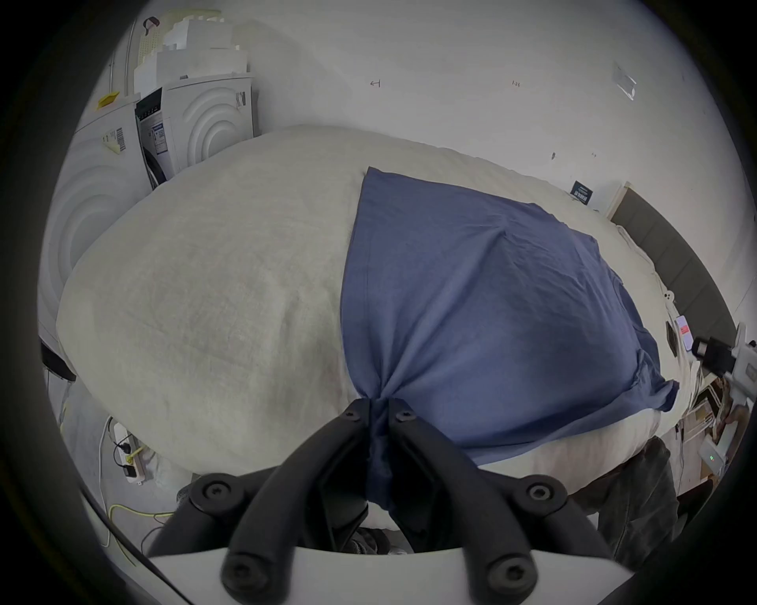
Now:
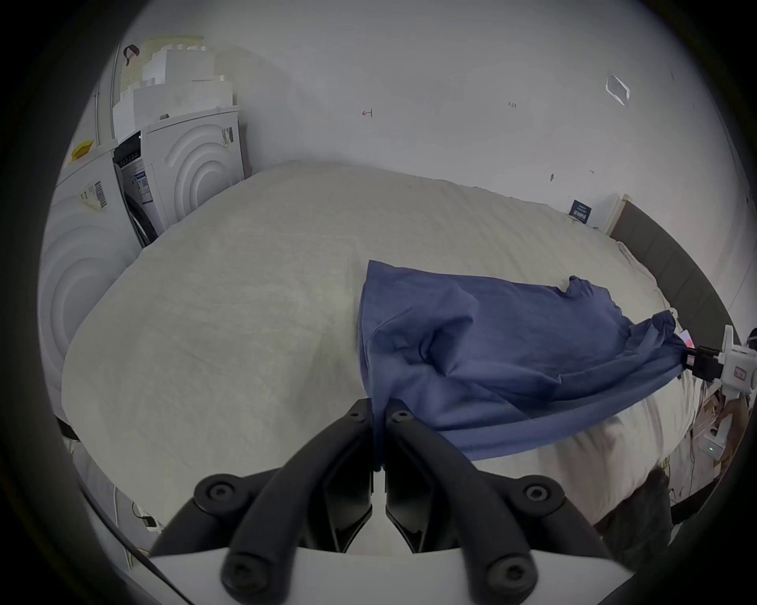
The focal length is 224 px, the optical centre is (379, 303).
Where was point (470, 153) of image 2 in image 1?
[476, 122]
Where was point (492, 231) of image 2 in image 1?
[498, 178]
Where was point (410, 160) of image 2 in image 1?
[415, 124]
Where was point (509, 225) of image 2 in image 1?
[514, 180]
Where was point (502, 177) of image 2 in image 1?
[506, 149]
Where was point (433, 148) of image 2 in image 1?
[438, 114]
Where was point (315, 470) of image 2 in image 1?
on the gripper
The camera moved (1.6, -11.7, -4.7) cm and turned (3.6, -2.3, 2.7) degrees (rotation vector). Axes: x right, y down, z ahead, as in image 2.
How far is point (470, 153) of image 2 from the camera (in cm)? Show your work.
Match in image 1: (476, 122)
Lens distortion: too large to triangulate
Estimated depth ≈ 83.8 cm
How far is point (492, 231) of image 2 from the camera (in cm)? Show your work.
Match in image 1: (498, 178)
Lens distortion: too large to triangulate
Estimated depth ≈ 52.1 cm
